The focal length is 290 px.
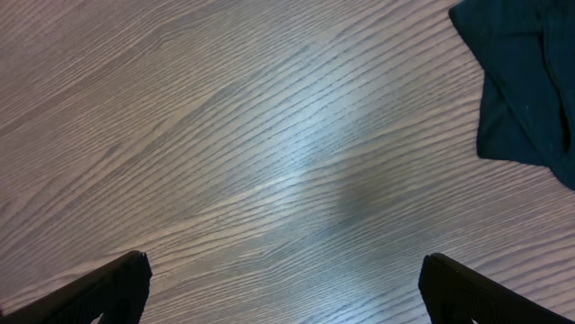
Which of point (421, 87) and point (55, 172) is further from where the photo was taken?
point (55, 172)

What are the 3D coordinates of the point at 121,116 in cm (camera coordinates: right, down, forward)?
(-20.4, -5.5, 36.2)

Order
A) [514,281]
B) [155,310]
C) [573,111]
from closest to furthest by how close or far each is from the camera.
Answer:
[573,111]
[514,281]
[155,310]

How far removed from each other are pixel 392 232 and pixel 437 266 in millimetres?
249

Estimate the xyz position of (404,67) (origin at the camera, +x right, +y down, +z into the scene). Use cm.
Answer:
(12.7, -9.9, 30.7)

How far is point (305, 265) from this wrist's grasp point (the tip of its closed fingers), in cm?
25.7

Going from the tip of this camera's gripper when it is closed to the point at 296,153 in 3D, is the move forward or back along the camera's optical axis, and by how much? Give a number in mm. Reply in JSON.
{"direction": "forward", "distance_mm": 236}

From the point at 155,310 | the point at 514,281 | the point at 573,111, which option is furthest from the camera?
the point at 155,310

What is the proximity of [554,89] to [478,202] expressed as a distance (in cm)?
12.7

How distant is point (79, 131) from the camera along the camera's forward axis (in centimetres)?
37.2

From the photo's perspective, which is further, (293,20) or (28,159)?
(28,159)

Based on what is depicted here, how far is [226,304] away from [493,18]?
423mm

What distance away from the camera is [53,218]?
1.265ft

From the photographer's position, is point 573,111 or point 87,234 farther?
point 87,234

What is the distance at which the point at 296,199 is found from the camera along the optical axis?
0.334 metres

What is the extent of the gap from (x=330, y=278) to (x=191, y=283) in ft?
0.559

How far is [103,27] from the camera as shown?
35.9 cm

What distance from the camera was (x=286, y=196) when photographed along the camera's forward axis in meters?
0.335

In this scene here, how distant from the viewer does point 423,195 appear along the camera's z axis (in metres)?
0.311

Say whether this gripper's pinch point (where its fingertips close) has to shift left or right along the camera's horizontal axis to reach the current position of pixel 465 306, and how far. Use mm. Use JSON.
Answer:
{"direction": "right", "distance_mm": 46}

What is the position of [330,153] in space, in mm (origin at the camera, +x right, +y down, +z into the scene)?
(50, -8, 325)

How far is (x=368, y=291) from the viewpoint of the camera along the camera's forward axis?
326mm

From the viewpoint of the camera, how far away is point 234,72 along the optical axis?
336mm

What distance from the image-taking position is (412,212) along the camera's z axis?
0.314 meters

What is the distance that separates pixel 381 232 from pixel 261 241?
5.36 inches

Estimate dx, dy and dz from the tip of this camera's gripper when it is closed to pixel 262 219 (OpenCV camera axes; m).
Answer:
(-0.026, 0.033, 0.246)

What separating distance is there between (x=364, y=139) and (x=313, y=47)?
0.116m
